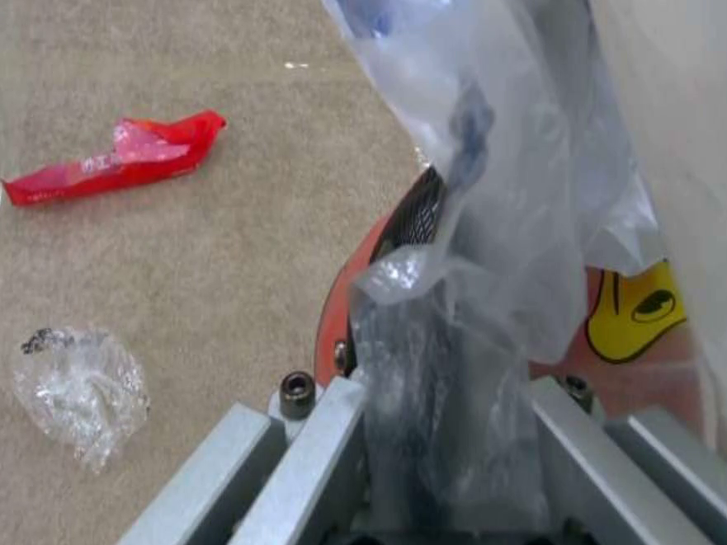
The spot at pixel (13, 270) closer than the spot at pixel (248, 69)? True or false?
true
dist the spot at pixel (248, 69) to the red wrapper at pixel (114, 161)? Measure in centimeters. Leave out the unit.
21.9
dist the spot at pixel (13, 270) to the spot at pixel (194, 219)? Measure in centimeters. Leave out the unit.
17.3
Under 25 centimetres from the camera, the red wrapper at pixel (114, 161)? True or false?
false
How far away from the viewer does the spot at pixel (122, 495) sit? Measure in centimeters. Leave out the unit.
36.8
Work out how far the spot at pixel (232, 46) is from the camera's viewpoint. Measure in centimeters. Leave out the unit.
60.1
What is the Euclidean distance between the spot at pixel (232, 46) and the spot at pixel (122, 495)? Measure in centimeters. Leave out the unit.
46.8
